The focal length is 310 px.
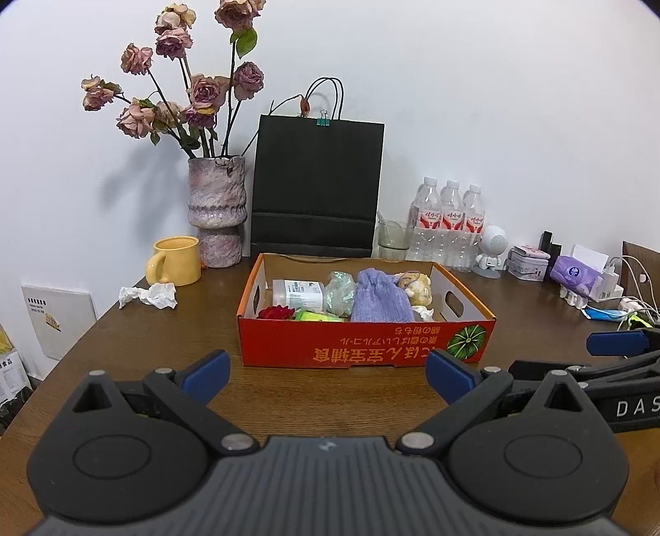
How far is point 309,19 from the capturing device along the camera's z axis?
0.547m

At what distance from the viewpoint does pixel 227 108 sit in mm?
620

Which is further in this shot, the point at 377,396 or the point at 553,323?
the point at 553,323

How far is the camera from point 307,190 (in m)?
0.600

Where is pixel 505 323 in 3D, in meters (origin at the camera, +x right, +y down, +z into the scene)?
(0.332, 0.088, 0.508)

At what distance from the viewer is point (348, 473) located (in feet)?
0.164

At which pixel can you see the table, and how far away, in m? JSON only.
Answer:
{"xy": [165, 351], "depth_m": 0.367}

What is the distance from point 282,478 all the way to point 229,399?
29.4 centimetres

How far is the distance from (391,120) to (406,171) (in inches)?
5.17

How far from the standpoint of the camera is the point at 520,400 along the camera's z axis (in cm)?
8.0

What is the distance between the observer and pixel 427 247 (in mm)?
722

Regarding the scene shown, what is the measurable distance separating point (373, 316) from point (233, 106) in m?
0.568

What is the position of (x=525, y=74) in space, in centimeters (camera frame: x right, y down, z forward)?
(55.3, -57.0, 59.5)

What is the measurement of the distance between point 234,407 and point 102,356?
21.5 cm

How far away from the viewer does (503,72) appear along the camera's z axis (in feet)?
1.961

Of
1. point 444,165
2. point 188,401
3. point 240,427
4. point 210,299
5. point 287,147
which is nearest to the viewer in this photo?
point 188,401

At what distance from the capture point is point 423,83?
2.030 ft

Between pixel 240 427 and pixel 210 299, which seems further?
pixel 210 299
